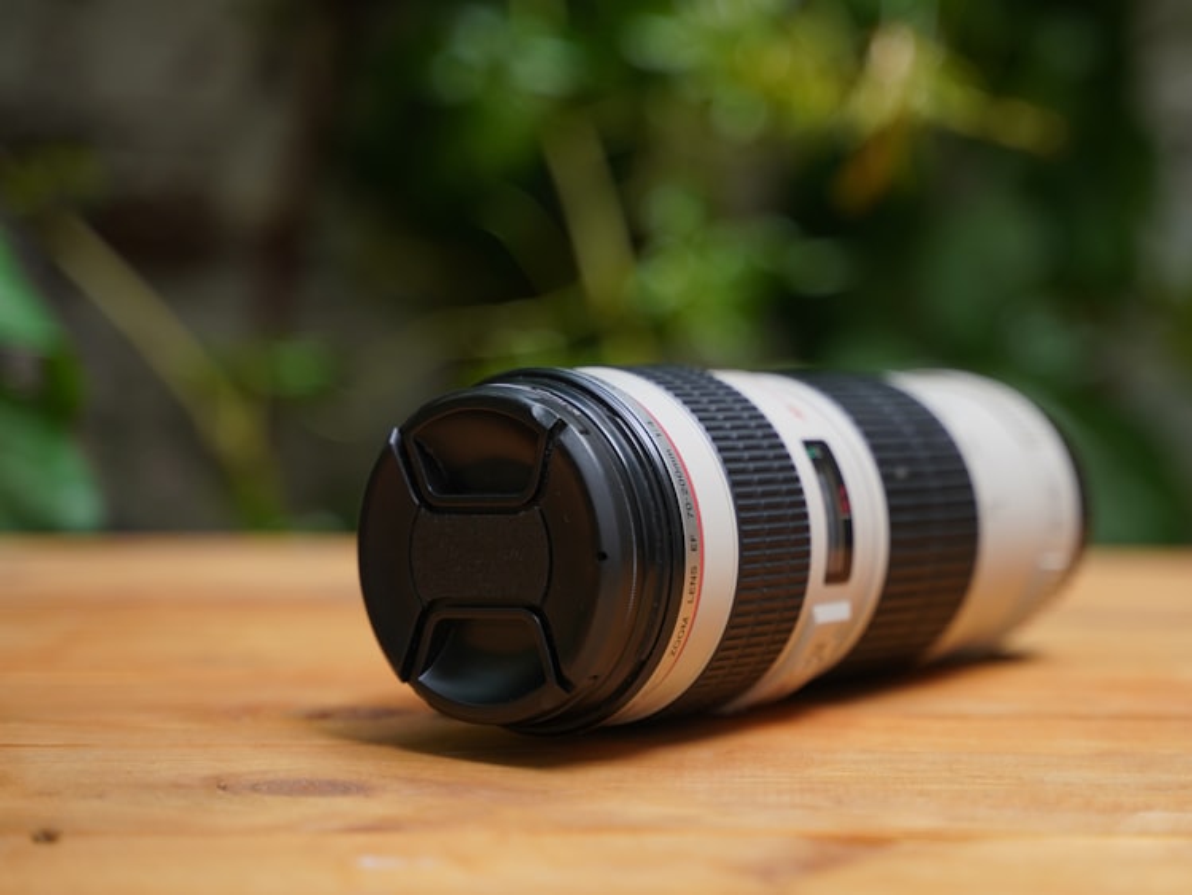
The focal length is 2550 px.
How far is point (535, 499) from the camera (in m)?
0.543
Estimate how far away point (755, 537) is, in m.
0.572
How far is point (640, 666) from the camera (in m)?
0.549
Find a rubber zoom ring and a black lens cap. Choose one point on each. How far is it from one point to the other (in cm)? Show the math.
Rubber zoom ring: pixel (755, 529), depth ≈ 57.2 cm
Black lens cap: pixel (521, 553), depth ≈ 54.6 cm
Offset across the image ≈ 5.0 cm
Depth offset = 57.2 − 54.6 = 2.6 cm
Total distance = √(offset across the image² + depth offset²) = √(5.0² + 2.6²) = 5.6 cm
